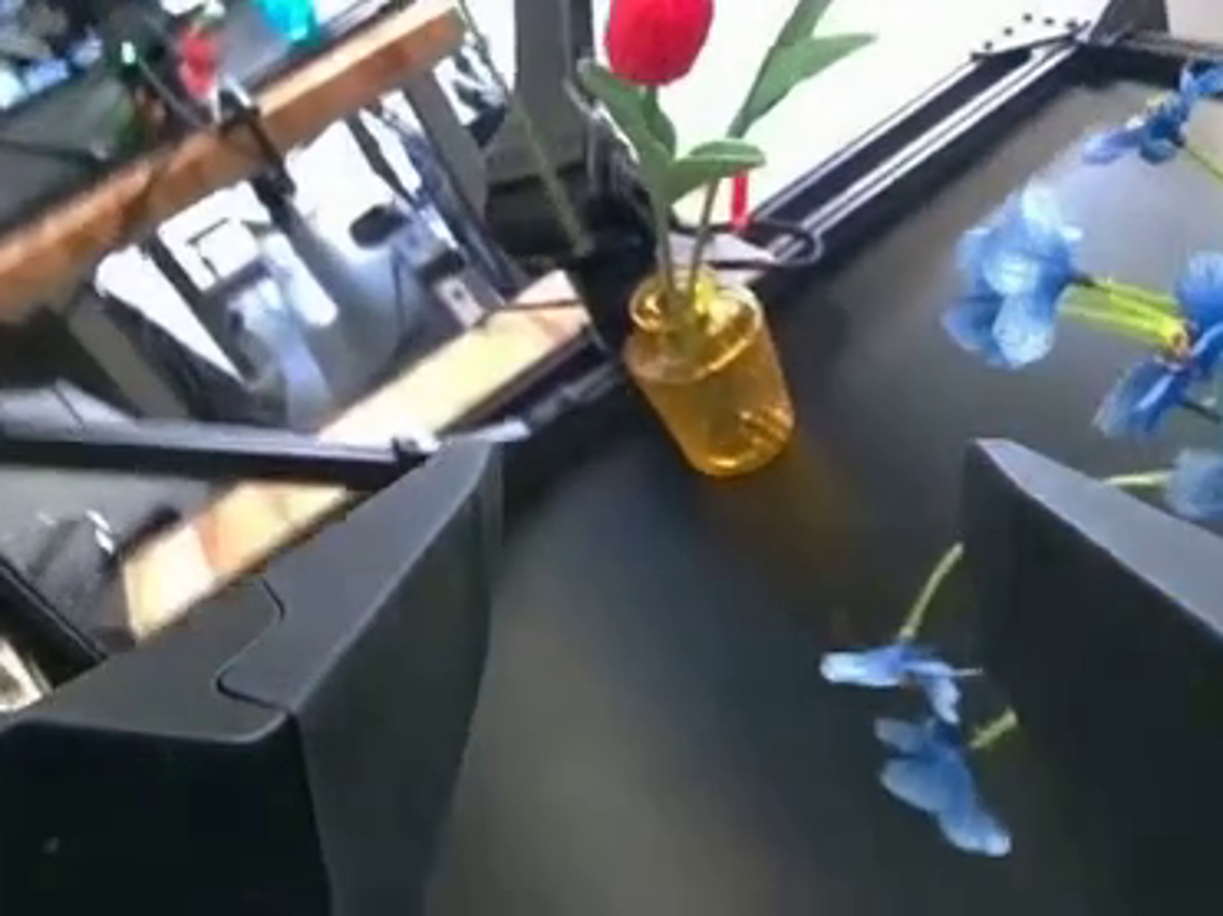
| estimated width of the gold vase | 70 millimetres |
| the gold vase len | 102 millimetres |
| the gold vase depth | 534 millimetres |
